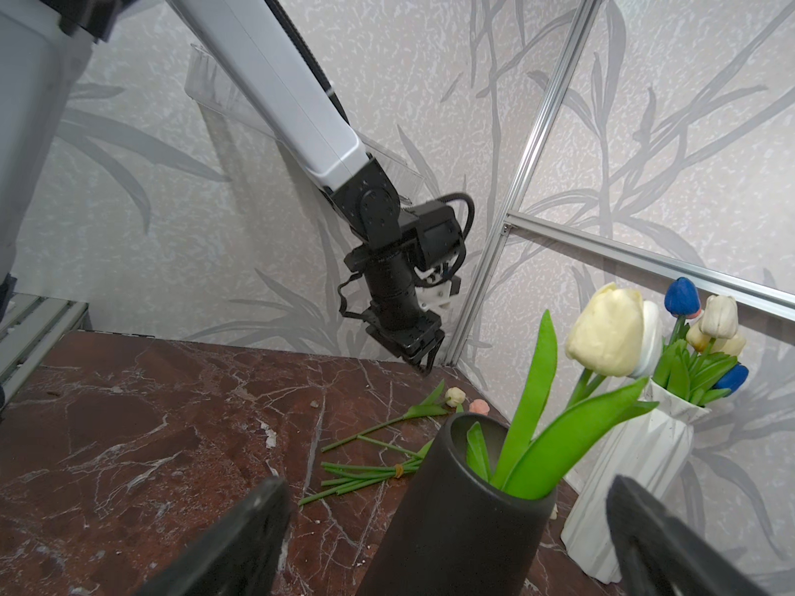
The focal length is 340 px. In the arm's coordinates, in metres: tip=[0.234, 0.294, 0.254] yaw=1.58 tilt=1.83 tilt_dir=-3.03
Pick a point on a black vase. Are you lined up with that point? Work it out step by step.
Black vase: at (464, 532)
Going straight down, the gripper lands: below the picture
Gap right in the picture: about 0.037 m
Gap up in the picture: about 0.061 m
Picture right, in the arm's axes = (cos(yaw), sin(yaw)) = (cos(1.58), sin(1.58)) = (-0.009, 1.000)
Picture up, in the arm's axes = (-sin(yaw), cos(yaw)) = (-1.000, -0.009)
Move = gap right * picture right + gap up * picture up = 0.037 * (-0.009, 1.000) + 0.061 * (-1.000, -0.009) = (-0.061, 0.036) m
Goal = tip + move = (0.234, 0.294) + (-0.061, 0.036) = (0.173, 0.330) m
Length of the move = sqrt((-0.061)^2 + 0.036^2) = 0.071 m
Lined up (within 0.02 m)? 0.071 >= 0.02, so no
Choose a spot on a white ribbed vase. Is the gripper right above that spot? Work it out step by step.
White ribbed vase: at (646, 450)
Going straight down, the gripper lands: below the picture
Gap right in the picture: about 0.288 m
Gap up in the picture: about 0.270 m
Picture right, in the arm's axes = (cos(yaw), sin(yaw)) = (cos(1.58), sin(1.58)) = (-0.009, 1.000)
Picture up, in the arm's axes = (-sin(yaw), cos(yaw)) = (-1.000, -0.009)
Move = gap right * picture right + gap up * picture up = 0.288 * (-0.009, 1.000) + 0.270 * (-1.000, -0.009) = (-0.273, 0.286) m
Goal = tip + move = (0.234, 0.294) + (-0.273, 0.286) = (-0.039, 0.580) m
Length of the move = sqrt((-0.273)^2 + 0.286^2) = 0.395 m
Lined up (within 0.02 m)? 0.395 >= 0.02, so no
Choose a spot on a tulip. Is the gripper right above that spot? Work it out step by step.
Tulip: at (719, 319)
Going straight down, the gripper lands: below the picture
Gap right in the picture: about 0.284 m
Gap up in the picture: about 0.261 m
Picture right, in the arm's axes = (cos(yaw), sin(yaw)) = (cos(1.58), sin(1.58)) = (-0.009, 1.000)
Picture up, in the arm's axes = (-sin(yaw), cos(yaw)) = (-1.000, -0.009)
Move = gap right * picture right + gap up * picture up = 0.284 * (-0.009, 1.000) + 0.261 * (-1.000, -0.009) = (-0.264, 0.282) m
Goal = tip + move = (0.234, 0.294) + (-0.264, 0.282) = (-0.030, 0.576) m
Length of the move = sqrt((-0.264)^2 + 0.282^2) = 0.386 m
Lined up (within 0.02 m)? 0.386 >= 0.02, so no
